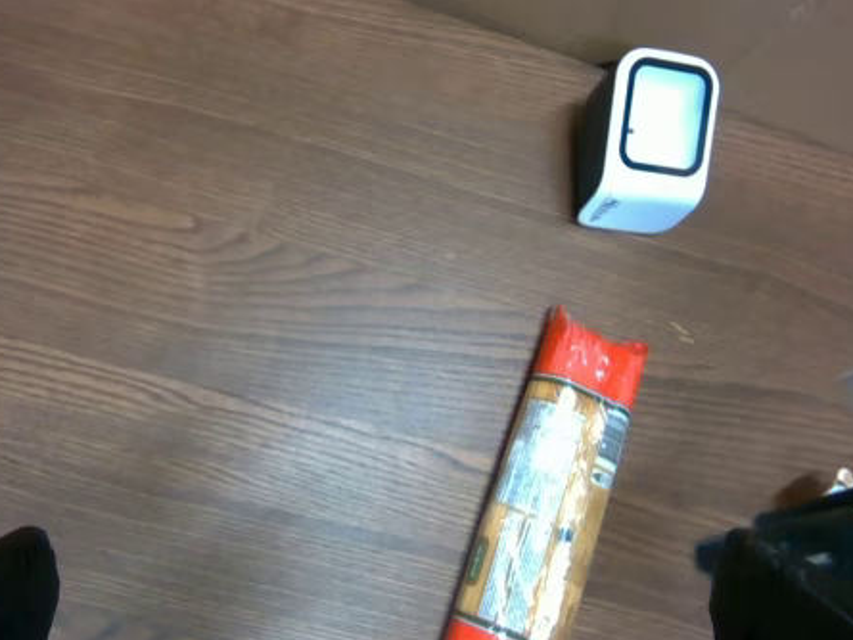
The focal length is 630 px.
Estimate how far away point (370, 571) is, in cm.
43.5
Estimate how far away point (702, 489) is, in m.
0.499
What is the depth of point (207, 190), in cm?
47.4
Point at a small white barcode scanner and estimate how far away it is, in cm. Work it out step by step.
Pixel: (650, 110)
Edges: (632, 231), (658, 50)
Apparent span = sqrt((658 - 632)^2 + (231 - 50)^2) = 183 px
Actual span ≈ 13.8 cm
Depth = focal length * actual span / apparent span = 630 * 13.8 / 183 = 47.5 cm
